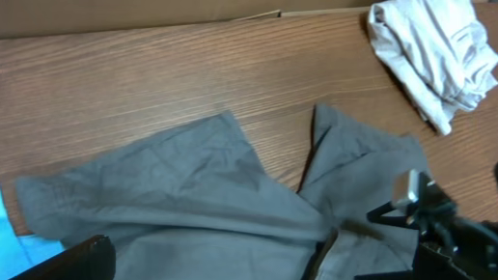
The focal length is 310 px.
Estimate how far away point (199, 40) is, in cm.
48.1
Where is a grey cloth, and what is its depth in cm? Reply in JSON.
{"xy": [213, 232], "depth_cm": 41.9}
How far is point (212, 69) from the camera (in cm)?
47.7
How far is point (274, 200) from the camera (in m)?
0.46
